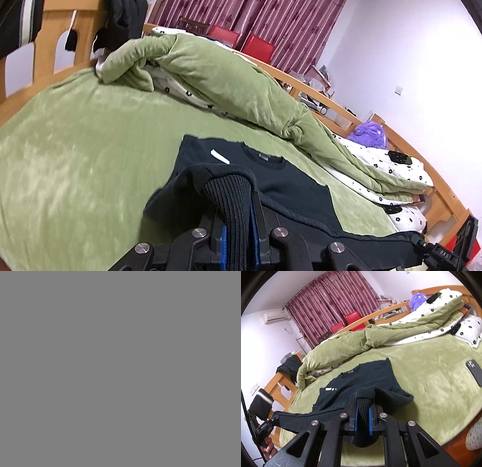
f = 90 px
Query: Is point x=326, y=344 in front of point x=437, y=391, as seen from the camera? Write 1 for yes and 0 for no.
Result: 0
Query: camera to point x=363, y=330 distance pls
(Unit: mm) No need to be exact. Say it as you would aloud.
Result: seven hundred seventy-eight millimetres
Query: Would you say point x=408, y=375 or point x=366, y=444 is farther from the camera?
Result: point x=408, y=375
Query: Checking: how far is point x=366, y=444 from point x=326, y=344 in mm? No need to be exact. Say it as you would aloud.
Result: eight hundred ninety-nine millimetres
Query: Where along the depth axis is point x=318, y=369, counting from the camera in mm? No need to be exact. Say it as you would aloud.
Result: eight hundred sixty millimetres
